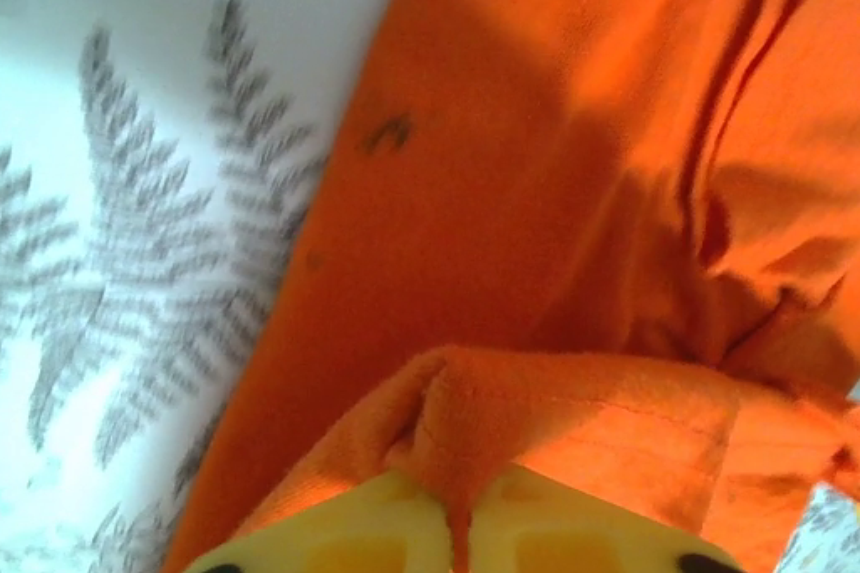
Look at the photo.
Operator: Quick one: gripper-relative move to the orange fabric near (654,154), all three components?
Robot: right 0.045 m, then up 0.026 m, then forward 0.074 m
